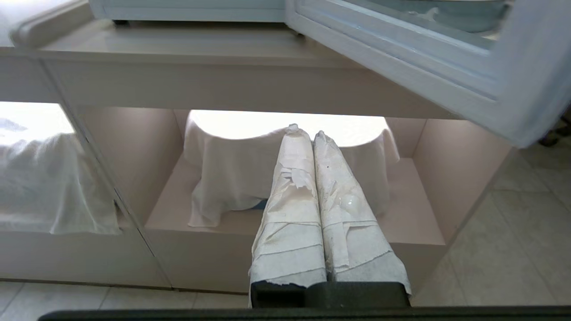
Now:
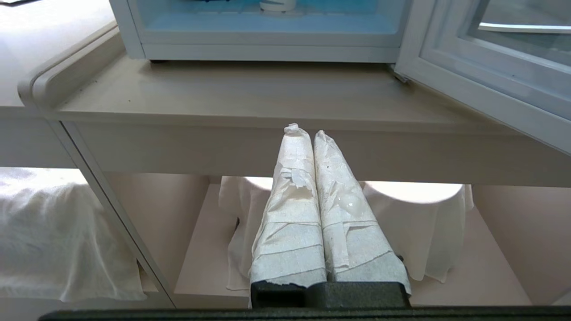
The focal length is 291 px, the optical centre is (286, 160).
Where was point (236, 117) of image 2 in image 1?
[165, 55]
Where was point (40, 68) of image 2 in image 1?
[25, 20]
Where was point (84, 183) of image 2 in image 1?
[69, 129]
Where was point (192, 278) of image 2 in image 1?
[160, 217]
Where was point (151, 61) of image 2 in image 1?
[113, 22]
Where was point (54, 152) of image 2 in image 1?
[38, 88]
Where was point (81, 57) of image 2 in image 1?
[58, 15]
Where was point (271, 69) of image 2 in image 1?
[202, 28]
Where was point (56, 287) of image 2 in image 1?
[46, 222]
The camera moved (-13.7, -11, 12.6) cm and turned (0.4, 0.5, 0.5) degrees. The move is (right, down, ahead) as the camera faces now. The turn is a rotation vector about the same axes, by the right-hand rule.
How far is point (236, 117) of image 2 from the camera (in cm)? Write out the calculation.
Match in image 1: (165, 55)
Lens distortion: small
Without the rotation = (165, 55) rotated by (-0.4, -0.5, -0.5) degrees = (161, 58)
Disparity in x = 161 − 236 = -75 px
Pixels from centre = 161 − 286 = -125 px
Depth = (focal length × move right − pixels from centre × move ahead) / disparity = (291 × (-13.7) − (-125) × 12.6) / (-75) = (-3986.7 − (-1575)) / (-75) = -2411.7 / (-75) = 32.2 cm
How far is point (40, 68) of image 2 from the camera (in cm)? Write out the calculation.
Match in image 1: (25, 20)
Lens distortion: small
Without the rotation = (25, 20) rotated by (-0.4, -0.5, -0.5) degrees = (20, 24)
Disparity in y = 24 − 68 = -44 px
Pixels from centre = 24 − 160 = -136 px
Depth = (focal length × move down − pixels from centre × move ahead) / disparity = (291 × (-11) − (-136) × 12.6) / (-44) = (-3201 − (-1713.6)) / (-44) = -1487.4 / (-44) = 33.8 cm
